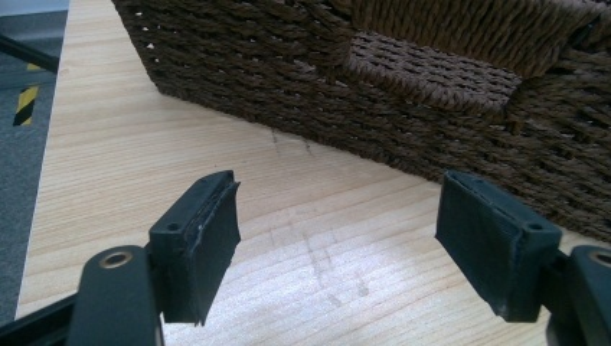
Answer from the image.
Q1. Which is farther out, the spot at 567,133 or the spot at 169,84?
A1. the spot at 169,84

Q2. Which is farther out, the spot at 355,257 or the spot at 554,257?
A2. the spot at 355,257

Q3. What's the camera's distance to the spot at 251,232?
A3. 18.1 cm

